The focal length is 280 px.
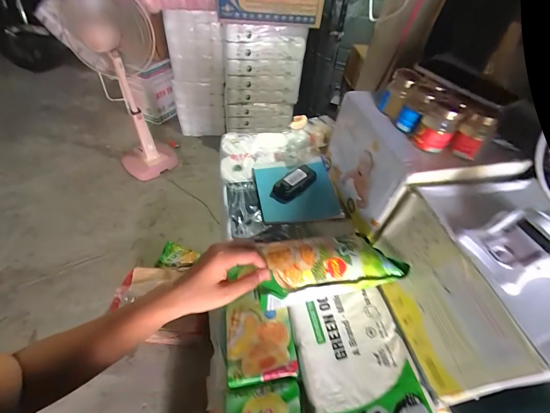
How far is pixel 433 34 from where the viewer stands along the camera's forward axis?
26.03 inches

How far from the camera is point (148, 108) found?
2161mm

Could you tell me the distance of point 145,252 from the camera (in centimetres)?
156.7

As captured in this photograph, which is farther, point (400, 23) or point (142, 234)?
point (142, 234)

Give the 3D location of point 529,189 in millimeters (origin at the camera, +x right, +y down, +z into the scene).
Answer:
(420, -28, 455)

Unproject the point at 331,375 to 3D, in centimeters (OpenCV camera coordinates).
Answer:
(8.6, 25.7, 42.0)

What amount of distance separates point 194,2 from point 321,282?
1.56m

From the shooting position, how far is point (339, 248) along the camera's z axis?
0.44 metres

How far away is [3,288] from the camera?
4.367 feet

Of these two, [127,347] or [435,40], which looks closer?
[127,347]

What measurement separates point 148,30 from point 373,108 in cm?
149.2

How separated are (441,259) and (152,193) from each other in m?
1.80

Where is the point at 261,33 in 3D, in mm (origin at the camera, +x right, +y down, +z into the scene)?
(-72, -911, 1448)

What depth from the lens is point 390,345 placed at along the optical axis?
446 mm

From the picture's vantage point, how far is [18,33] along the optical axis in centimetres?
199.5

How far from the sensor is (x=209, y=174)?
1838 mm

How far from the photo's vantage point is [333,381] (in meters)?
0.41

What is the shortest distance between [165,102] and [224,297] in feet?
7.26

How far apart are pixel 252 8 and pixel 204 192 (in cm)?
105.6

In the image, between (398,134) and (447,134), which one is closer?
(447,134)

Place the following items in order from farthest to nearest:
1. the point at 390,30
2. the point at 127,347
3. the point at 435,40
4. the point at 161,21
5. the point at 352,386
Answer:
the point at 161,21, the point at 390,30, the point at 435,40, the point at 352,386, the point at 127,347

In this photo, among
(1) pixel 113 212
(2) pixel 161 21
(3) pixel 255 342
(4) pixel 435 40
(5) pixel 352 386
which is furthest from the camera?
(1) pixel 113 212

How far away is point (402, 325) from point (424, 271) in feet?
0.38
